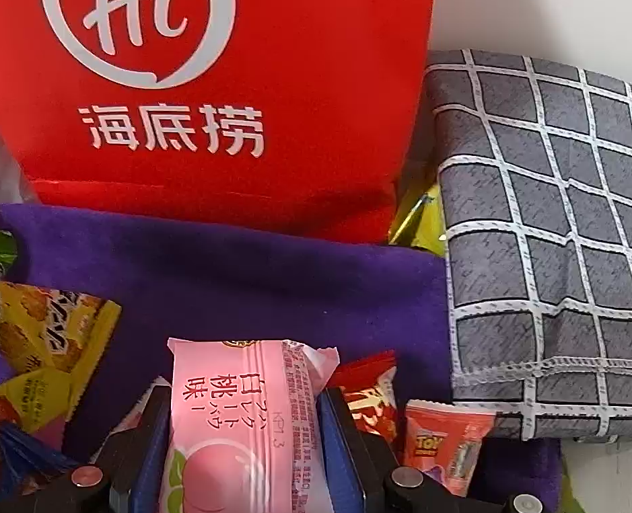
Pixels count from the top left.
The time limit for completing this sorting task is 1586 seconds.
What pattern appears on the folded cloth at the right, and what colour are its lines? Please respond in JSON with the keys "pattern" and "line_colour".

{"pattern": "checked", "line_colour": "white"}

Which is closest to the camera between the folded grey checked cloth at [596, 239] and the pink peach packet at [246, 447]?

The pink peach packet

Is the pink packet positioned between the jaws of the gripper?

Yes, the pink packet is positioned between the gripper's jaws.

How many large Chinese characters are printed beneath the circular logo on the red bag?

Three characters

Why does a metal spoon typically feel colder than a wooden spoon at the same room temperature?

Metal conducts heat away from the hand more rapidly than wood does.

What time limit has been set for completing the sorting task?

1586 seconds

